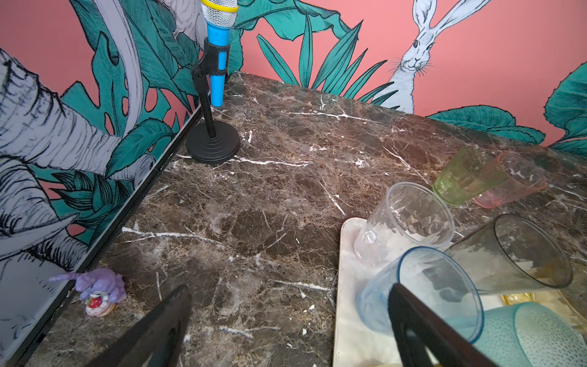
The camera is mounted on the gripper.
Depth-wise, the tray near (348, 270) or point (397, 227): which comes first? point (397, 227)
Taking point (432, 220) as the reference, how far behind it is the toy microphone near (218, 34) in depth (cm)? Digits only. 4
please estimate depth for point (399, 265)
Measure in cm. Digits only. 21
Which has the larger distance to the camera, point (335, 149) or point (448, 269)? point (335, 149)
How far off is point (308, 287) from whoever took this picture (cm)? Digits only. 32
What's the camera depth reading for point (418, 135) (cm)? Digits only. 57
